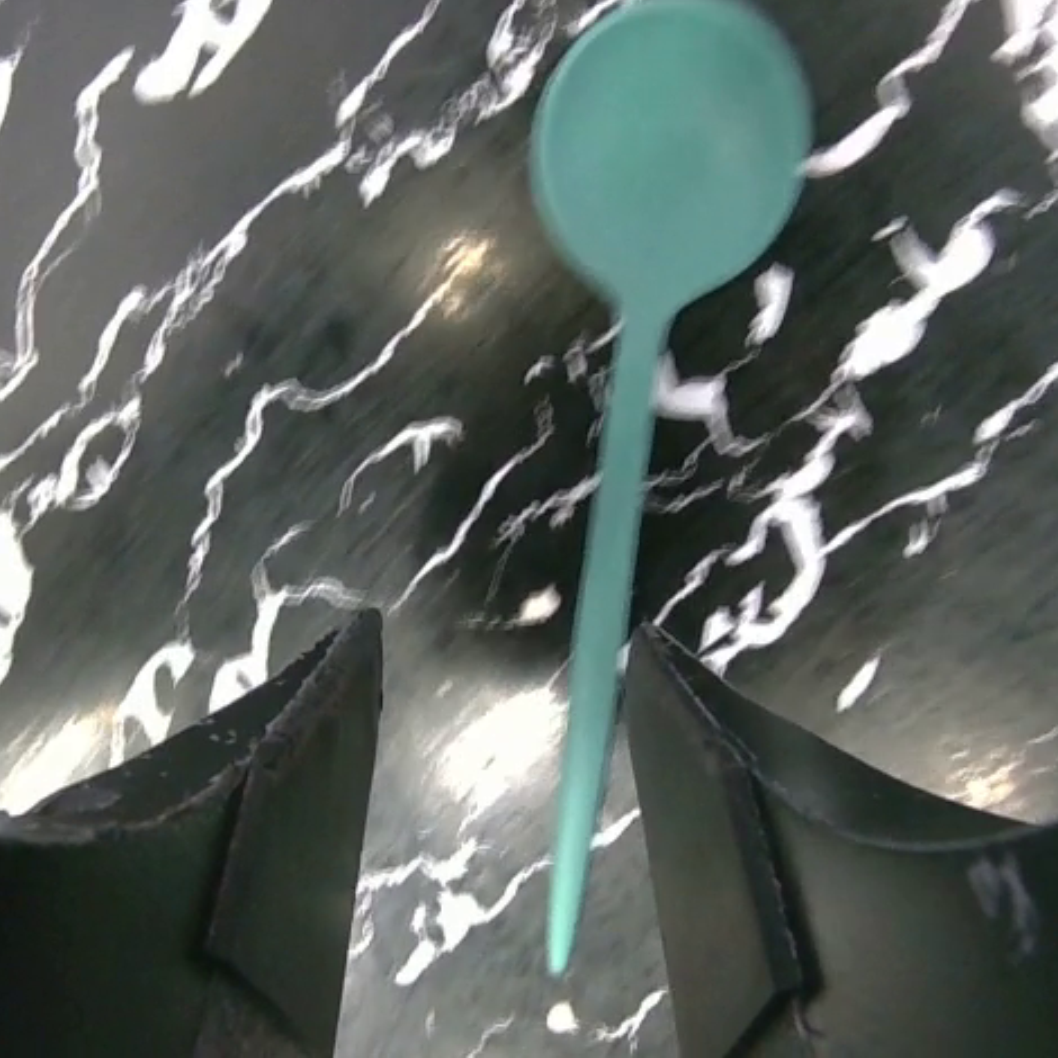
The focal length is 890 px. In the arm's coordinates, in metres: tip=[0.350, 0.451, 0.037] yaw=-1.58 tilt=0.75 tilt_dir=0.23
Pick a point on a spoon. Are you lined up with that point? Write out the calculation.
Spoon: at (671, 118)
Spot straight below the gripper: (519, 613)
Offset right in the image ≈ 0.028 m
Offset up in the image ≈ 0.083 m
Image right, in the arm's axes = (cos(yaw), sin(yaw)) = (cos(-1.58), sin(-1.58)) = (-0.009, -1.000)
Image up, in the arm's axes = (-sin(yaw), cos(yaw)) = (1.000, -0.009)
Move = offset right × image right + offset up × image up = 0.028 × (-0.009, -1.000) + 0.083 × (1.000, -0.009) = (0.083, -0.029) m
New position = tip + move = (0.350, 0.451) + (0.083, -0.029) = (0.433, 0.422) m
Length of the move = √(0.083² + (-0.029)²) = 0.088 m
Lined up (within 0.02 m)? 0.088 ≥ 0.02, so no
